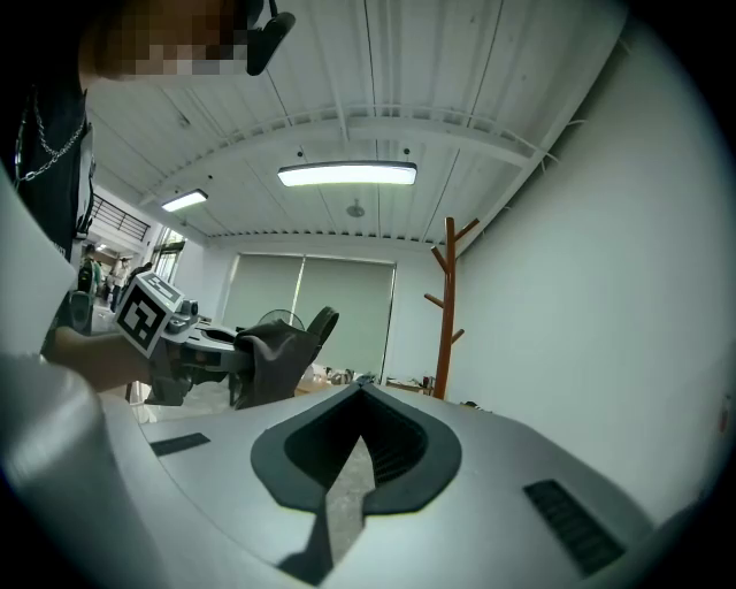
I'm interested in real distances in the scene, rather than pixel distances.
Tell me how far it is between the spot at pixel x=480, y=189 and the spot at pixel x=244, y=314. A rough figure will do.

About 414 centimetres.

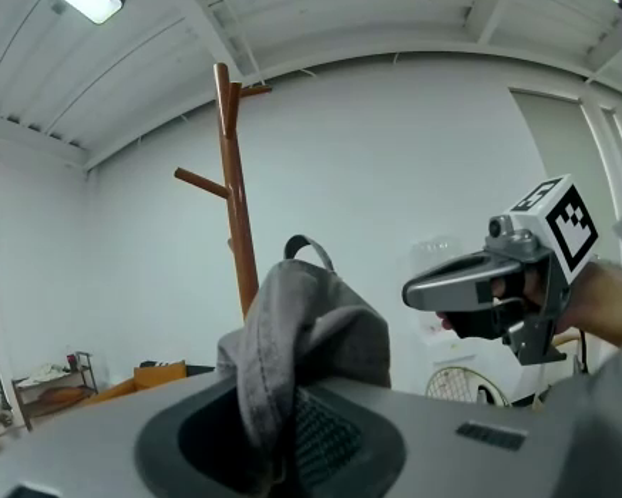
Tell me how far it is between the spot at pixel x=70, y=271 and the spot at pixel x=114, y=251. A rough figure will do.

About 51 centimetres.

